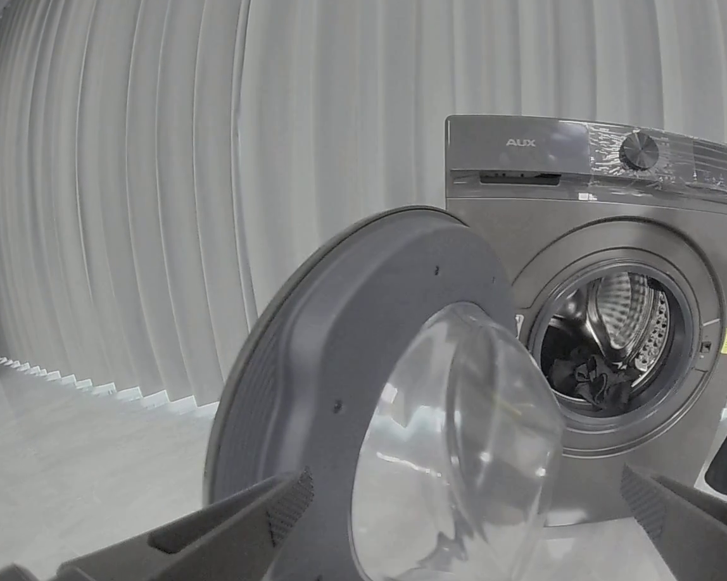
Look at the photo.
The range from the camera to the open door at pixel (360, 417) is 19.8 cm.
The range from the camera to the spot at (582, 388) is 56.3 cm.
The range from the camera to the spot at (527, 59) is 73.0 cm.
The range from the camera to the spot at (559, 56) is 75.3 cm.
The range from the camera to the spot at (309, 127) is 91.3 cm.
